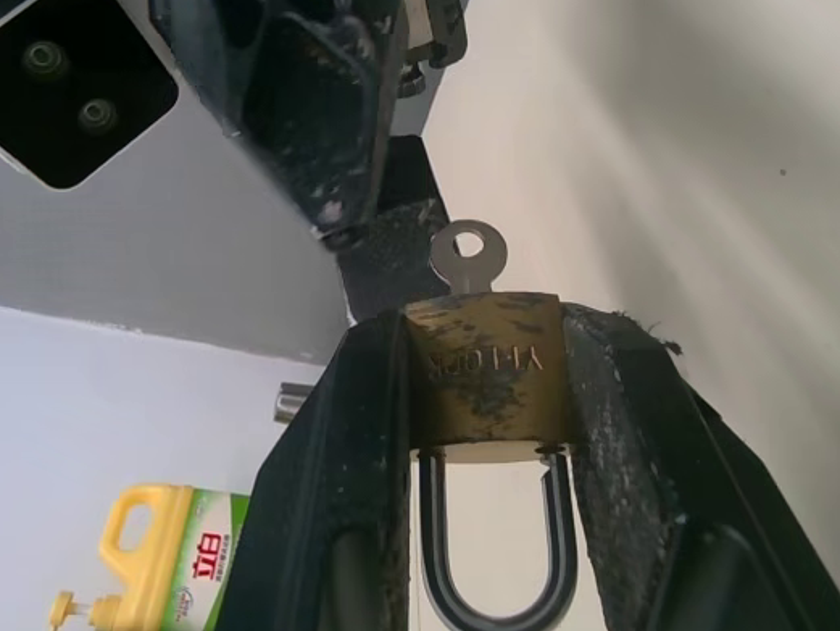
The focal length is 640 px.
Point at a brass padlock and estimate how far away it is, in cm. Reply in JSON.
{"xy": [482, 371], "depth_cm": 8.8}
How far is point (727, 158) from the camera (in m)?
0.175
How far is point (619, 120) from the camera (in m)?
0.239
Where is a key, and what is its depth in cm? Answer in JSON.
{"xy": [468, 260], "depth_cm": 10.4}
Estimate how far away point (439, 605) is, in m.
0.084
